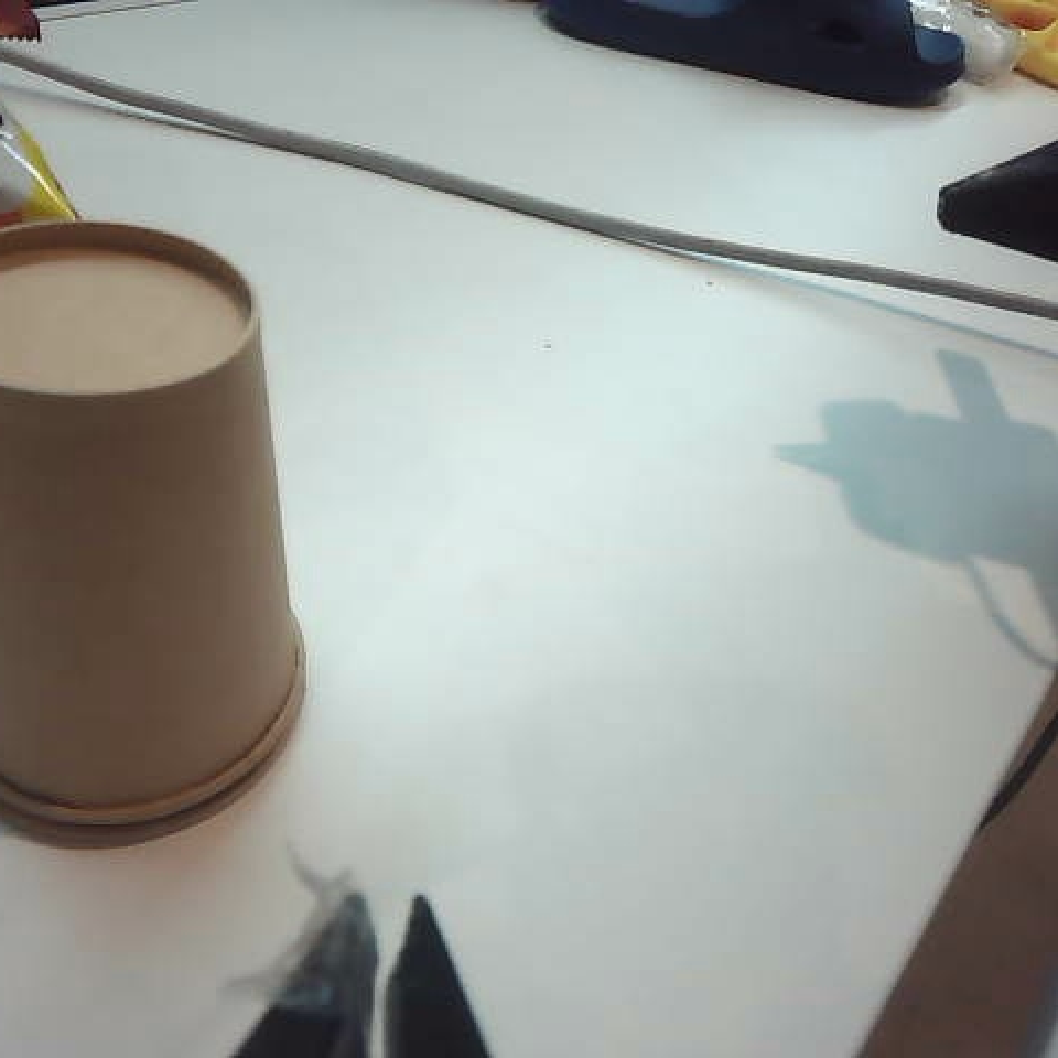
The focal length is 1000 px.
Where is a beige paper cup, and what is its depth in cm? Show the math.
Pixel: (122, 684)
Edge pixels: (75, 223), (139, 839)
Size in pixels = √((139 − 75)² + (839 − 223)²) = 619 px
Real size ≈ 11.8 cm
Distance = focal length × real size / size in pixels = 1000 × 11.8 / 619 = 19.1 cm
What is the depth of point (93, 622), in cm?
16.9
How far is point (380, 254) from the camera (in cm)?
39.3
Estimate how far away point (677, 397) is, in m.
0.351
